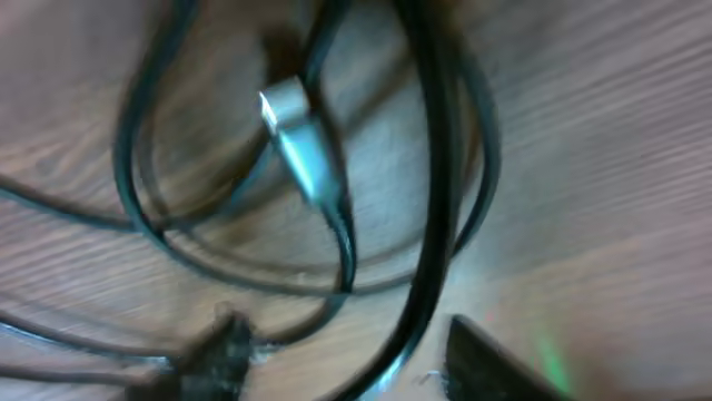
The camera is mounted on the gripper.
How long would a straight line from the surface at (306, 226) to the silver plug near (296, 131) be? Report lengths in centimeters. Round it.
Approximately 4 cm.
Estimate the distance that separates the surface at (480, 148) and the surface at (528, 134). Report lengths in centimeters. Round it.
Approximately 1 cm.
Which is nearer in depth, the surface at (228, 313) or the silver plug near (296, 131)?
The silver plug near (296, 131).
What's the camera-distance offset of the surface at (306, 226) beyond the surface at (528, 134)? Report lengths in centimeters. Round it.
Approximately 2 cm.
